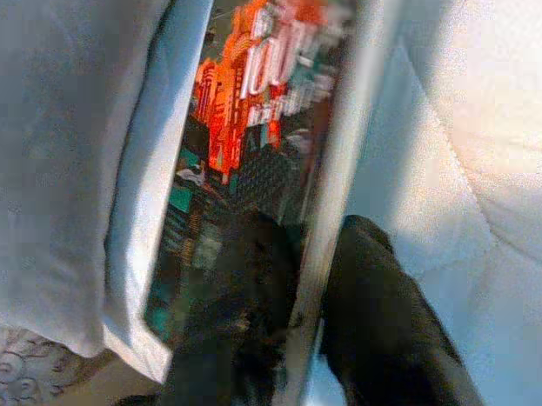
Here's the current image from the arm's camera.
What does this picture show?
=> A close view of two dark gripper fingers at the edge of a flat, pale-edged item with a colourful printed face, lying on light bedding beside a grey cushion.
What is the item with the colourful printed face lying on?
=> Light-coloured bedding
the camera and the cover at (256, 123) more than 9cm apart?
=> yes
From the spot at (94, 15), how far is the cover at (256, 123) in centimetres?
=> 11.9cm
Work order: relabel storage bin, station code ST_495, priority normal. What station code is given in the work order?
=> ST_495
